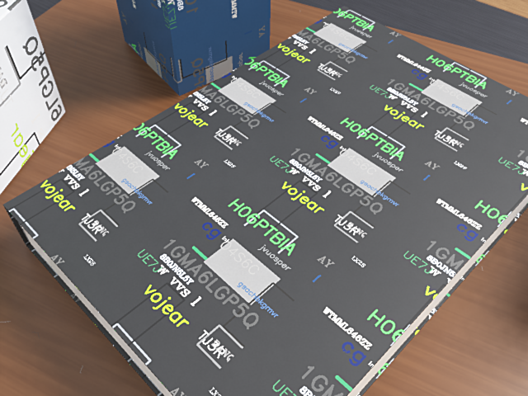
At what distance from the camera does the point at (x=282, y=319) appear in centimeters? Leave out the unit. 20.1
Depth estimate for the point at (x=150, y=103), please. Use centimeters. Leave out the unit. 32.8
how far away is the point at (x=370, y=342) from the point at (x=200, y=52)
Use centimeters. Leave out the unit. 20.2
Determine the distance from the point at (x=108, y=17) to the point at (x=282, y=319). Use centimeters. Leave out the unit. 28.3
